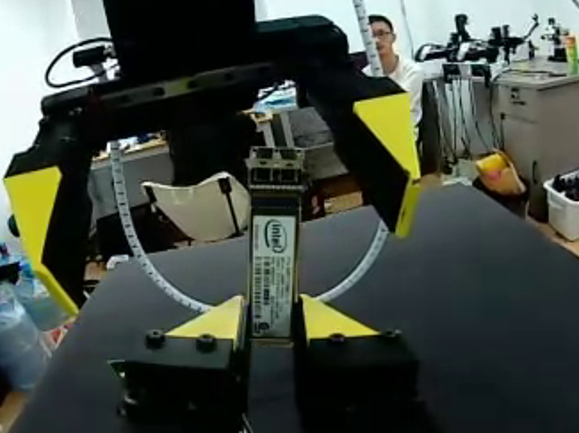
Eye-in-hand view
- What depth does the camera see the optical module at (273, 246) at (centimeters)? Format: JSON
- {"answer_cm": 11.0}
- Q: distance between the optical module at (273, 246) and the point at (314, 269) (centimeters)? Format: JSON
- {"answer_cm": 41.9}
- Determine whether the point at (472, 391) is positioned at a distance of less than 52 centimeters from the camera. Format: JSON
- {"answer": true}
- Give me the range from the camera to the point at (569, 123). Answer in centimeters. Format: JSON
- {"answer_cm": 151.7}
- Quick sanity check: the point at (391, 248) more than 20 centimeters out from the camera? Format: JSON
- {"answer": true}
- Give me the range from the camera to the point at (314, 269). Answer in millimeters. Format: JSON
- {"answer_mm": 522}
